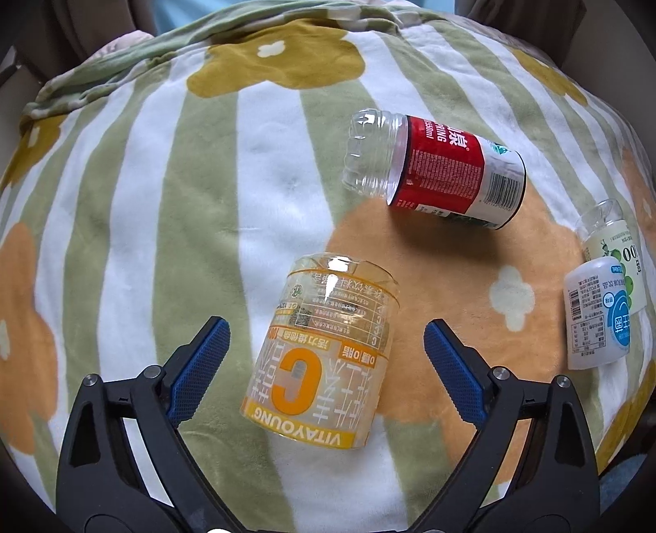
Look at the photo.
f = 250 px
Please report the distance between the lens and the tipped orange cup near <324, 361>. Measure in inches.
~3.7 inches
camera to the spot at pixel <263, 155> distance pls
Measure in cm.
~20.0 centimetres
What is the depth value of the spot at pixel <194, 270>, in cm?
~15.8 centimetres
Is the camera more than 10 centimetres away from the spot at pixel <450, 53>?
yes
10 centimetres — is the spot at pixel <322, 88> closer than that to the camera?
no
